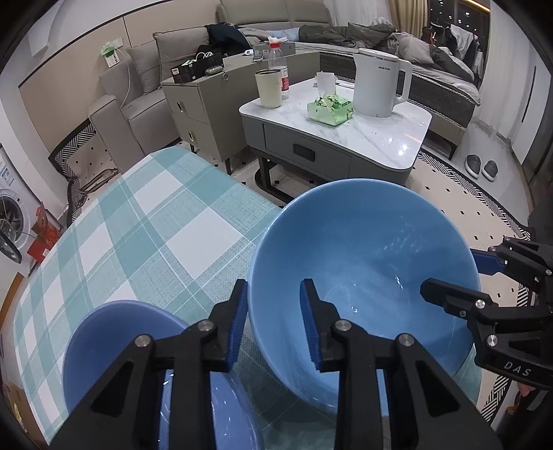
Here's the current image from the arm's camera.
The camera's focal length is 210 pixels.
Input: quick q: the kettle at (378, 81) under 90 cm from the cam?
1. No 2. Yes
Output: 2
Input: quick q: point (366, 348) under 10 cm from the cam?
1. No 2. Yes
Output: 2
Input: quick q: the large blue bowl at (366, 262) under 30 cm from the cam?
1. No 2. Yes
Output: 2
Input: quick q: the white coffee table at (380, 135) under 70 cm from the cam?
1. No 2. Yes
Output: 2
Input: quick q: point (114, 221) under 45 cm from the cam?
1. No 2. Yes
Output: 2
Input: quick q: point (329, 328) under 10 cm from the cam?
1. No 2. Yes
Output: 2
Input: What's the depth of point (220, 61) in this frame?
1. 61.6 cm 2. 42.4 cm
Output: 1
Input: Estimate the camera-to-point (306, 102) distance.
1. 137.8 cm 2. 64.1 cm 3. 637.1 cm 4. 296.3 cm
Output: 2
